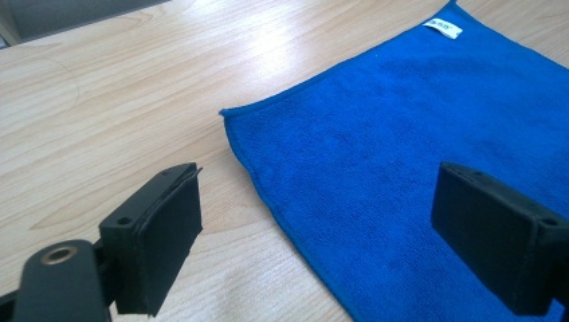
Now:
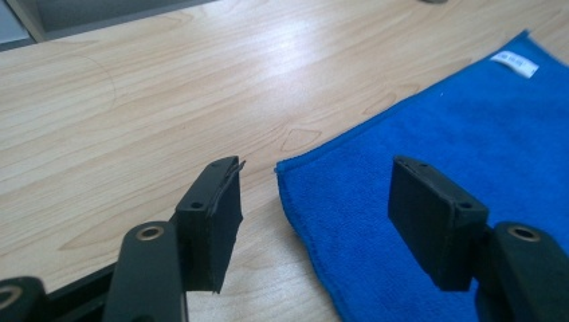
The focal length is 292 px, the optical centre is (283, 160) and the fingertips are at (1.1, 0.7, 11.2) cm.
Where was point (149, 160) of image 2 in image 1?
[111, 148]
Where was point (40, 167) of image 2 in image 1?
[10, 160]
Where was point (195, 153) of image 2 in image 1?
[152, 140]
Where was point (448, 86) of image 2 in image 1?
[383, 49]
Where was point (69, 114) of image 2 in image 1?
[35, 112]
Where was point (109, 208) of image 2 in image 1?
[74, 192]
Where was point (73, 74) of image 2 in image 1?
[38, 76]
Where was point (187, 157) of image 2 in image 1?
[145, 144]
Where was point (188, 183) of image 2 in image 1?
[146, 166]
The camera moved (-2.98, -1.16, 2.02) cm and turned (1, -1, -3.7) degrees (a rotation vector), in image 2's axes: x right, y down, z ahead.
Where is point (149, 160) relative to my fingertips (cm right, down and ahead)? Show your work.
Match in image 1: (111, 148)
Lens distortion: small
With the camera's turn undone = (111, 148) rotated by (-1, 1, 3.7) degrees = (119, 142)
Disparity in x = 119 − 149 = -30 px
Pixels from centre = 119 − 283 = -164 px
Depth = (focal length × move right − pixels from centre × move ahead) / disparity = (292 × (-2.98) − (-164) × 2.02) / (-30) = (-870.16 − (-331.28)) / (-30) = -538.88 / (-30) = 18.0 cm
Right of the camera = (x − centre x) × depth / focal length = (149 − 283) × 18.0 / 292 = -8.3 cm
Down from the camera = (y − centre y) × depth / focal length = (160 − 160) × 18.0 / 292 = 0.0 cm
From the fingertips = (right, down, depth) − fingertips = (-8.3, 0.0, 18.0) − (1.1, 0.7, 11.2) = (-9.4, -0.7, 6.8) cm
Between the fingers? no
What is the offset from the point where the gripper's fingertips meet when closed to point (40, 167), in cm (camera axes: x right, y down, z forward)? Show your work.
Match in image 1: (10, 160)
Lens distortion: small
With the camera's turn undone = (10, 160) rotated by (-1, 1, 3.7) degrees = (20, 148)
Disparity in x = 20 − 40 = -20 px
Pixels from centre = 20 − 283 = -263 px
Depth = (focal length × move right − pixels from centre × move ahead) / disparity = (292 × (-2.98) − (-263) × 2.02) / (-20) = (-870.16 − (-531.26)) / (-20) = -338.9 / (-20) = 16.9 cm
Right of the camera = (x − centre x) × depth / focal length = (40 − 283) × 16.9 / 292 = -14.1 cm
Down from the camera = (y − centre y) × depth / focal length = (167 − 160) × 16.9 / 292 = 0.4 cm
From the fingertips = (right, down, depth) − fingertips = (-14.1, 0.4, 16.9) − (1.1, 0.7, 11.2) = (-15.2, -0.3, 5.7) cm
Between the fingers? no
